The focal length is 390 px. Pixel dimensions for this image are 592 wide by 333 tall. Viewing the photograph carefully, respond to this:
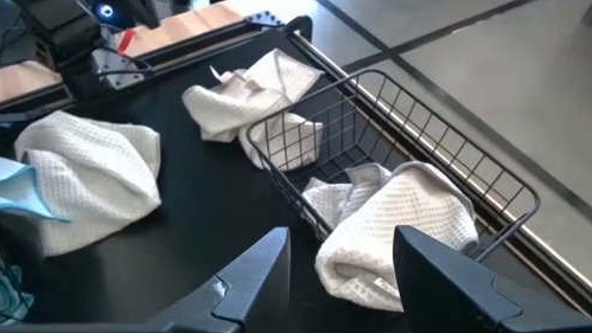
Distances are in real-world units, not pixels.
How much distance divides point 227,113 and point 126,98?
214 mm

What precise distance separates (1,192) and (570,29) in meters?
3.064

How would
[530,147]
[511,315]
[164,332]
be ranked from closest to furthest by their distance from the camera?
1. [164,332]
2. [511,315]
3. [530,147]

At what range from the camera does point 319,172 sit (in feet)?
1.909

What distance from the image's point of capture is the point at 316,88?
699mm

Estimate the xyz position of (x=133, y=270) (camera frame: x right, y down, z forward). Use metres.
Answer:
(-0.200, 0.129, 0.480)

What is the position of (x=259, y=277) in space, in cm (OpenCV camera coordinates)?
(-0.7, 2.1, 7.3)

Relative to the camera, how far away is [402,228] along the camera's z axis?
0.104 meters

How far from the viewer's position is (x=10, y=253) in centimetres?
48.9

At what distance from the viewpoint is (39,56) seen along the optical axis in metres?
0.577

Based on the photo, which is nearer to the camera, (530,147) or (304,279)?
(304,279)

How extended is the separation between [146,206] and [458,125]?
67.55 inches

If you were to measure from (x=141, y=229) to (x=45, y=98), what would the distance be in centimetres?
30.9

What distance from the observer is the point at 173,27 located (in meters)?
0.798

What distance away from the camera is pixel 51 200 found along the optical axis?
48.3cm

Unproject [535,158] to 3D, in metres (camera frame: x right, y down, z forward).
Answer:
(1.127, -0.040, 1.759)

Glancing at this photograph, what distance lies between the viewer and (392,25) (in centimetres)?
242.6

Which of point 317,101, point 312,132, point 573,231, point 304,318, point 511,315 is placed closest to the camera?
point 511,315

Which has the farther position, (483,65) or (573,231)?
(483,65)

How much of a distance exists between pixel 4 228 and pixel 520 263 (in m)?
0.679

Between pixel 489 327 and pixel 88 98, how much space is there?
0.703 m

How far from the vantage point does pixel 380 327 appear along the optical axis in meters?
0.443

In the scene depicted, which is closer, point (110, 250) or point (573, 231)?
point (110, 250)
